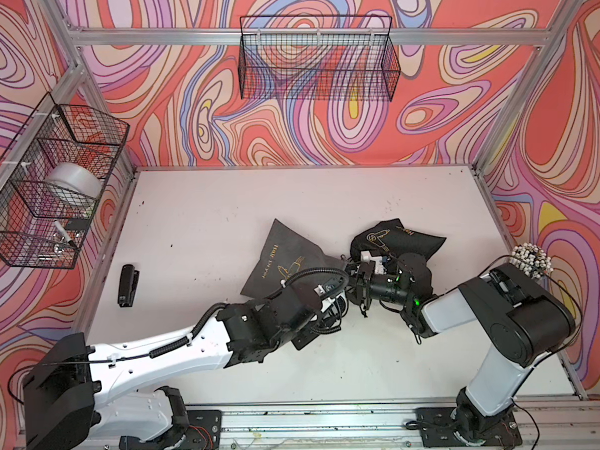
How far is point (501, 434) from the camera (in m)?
0.741
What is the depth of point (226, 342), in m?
0.519
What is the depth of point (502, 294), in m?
0.570
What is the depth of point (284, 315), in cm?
57.3
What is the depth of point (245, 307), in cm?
58.2
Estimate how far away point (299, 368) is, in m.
0.838
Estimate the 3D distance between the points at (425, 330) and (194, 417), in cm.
50.6
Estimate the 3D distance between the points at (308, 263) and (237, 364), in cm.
33.4
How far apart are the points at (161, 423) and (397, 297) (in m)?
0.505
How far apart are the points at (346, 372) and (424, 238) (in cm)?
39.4
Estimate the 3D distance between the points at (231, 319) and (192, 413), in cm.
35.3
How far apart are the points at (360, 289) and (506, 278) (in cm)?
31.0
